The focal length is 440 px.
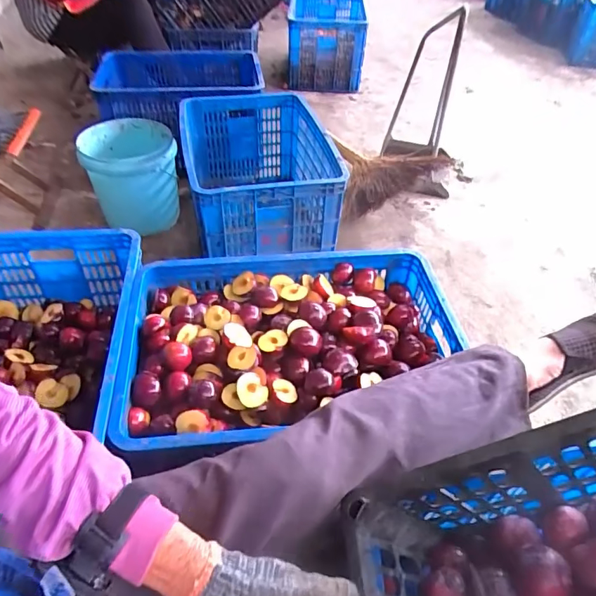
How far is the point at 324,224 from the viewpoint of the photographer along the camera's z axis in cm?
113.2

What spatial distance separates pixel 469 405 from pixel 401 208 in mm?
1049

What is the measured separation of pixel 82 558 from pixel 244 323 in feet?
1.503

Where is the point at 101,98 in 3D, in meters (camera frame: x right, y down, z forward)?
(-0.623, -0.632, 1.407)

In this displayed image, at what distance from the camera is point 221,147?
1.476 meters

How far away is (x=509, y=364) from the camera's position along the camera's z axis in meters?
0.608

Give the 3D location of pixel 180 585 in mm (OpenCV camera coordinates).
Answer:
(-90, 221, 341)

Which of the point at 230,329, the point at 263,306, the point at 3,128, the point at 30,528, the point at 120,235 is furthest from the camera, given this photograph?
the point at 3,128

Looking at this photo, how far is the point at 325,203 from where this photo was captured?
3.582 feet

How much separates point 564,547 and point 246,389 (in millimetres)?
425

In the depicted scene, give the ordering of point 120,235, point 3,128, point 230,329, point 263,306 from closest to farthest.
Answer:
point 230,329, point 263,306, point 120,235, point 3,128

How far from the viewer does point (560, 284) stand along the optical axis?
127.4 centimetres

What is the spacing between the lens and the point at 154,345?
726 mm

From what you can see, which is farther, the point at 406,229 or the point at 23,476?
the point at 406,229

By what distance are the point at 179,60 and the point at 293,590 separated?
1.840 metres

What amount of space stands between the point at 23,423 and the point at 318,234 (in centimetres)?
88.4

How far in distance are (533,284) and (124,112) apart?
138.6 cm

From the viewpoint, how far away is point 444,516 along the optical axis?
1.736 ft

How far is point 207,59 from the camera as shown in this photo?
5.744 feet

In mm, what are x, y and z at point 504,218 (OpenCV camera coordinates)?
(678, -260, 1457)

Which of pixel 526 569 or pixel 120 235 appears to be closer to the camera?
pixel 526 569

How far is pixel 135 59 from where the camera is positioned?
1.692 metres

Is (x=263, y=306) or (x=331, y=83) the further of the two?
(x=331, y=83)
